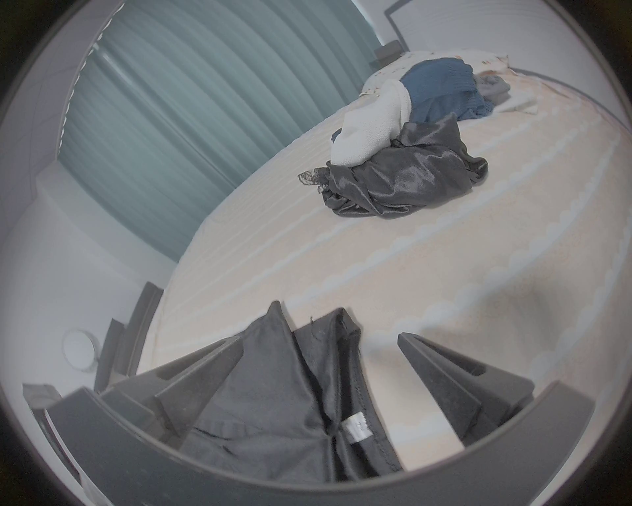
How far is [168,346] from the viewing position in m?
0.397

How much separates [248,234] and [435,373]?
0.457 metres

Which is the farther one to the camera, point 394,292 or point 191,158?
point 191,158

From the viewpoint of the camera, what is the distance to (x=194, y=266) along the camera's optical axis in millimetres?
654

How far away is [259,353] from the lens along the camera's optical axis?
0.620ft

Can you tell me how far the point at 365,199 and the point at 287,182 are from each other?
357 millimetres

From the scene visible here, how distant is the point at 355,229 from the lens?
0.721 ft

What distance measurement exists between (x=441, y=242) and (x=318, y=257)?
0.491 ft

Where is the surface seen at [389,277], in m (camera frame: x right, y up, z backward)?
(0.072, -0.024, -0.158)

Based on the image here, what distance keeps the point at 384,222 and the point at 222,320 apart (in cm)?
32.0

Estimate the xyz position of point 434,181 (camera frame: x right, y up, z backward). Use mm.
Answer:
(125, 75, -150)

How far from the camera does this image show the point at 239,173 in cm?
138.9

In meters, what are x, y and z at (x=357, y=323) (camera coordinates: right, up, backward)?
(0.040, -0.066, -0.151)

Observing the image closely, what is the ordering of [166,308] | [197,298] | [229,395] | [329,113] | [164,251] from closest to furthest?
[229,395] → [197,298] → [166,308] → [329,113] → [164,251]

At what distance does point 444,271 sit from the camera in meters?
0.128

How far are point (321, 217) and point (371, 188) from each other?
101 millimetres

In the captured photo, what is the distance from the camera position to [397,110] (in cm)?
18.3

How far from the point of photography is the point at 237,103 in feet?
3.211

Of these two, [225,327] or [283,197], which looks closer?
[225,327]

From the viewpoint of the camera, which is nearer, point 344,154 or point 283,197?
point 344,154

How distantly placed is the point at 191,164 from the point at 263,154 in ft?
2.342

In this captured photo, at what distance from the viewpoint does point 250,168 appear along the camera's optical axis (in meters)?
1.376

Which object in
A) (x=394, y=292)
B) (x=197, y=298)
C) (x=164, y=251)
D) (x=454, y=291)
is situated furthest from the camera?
(x=164, y=251)
